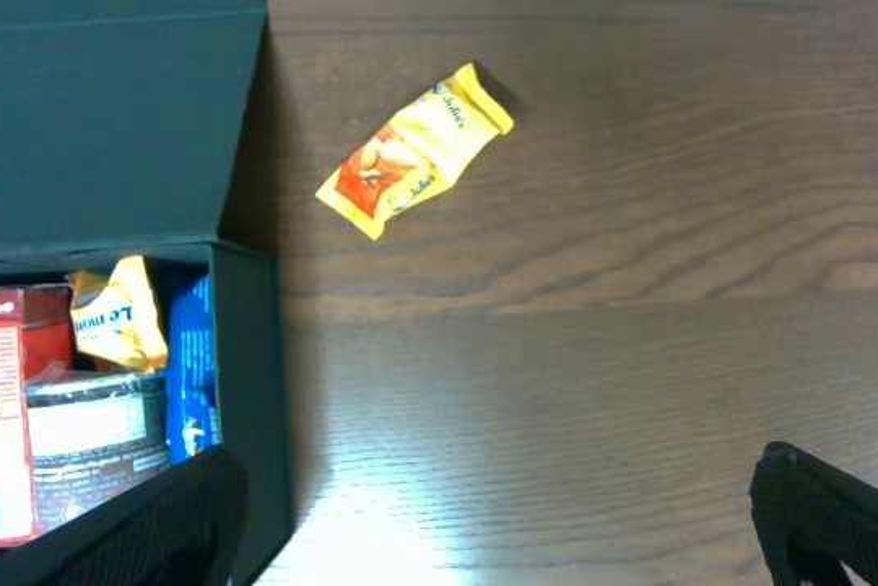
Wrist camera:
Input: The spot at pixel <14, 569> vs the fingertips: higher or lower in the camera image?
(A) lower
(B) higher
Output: (A)
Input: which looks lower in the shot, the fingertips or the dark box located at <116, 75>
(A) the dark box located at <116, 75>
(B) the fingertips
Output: (B)
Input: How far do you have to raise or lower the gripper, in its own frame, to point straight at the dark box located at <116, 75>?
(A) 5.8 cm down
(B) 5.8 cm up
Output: (B)
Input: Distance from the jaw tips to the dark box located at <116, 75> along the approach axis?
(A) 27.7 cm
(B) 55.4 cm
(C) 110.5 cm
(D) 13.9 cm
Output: (A)
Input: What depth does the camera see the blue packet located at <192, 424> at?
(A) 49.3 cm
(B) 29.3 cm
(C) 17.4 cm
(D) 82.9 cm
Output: (B)
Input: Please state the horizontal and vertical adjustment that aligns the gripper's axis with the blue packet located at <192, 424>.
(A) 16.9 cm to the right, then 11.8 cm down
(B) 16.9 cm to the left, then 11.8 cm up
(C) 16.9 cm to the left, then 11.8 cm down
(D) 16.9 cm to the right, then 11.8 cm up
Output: (C)
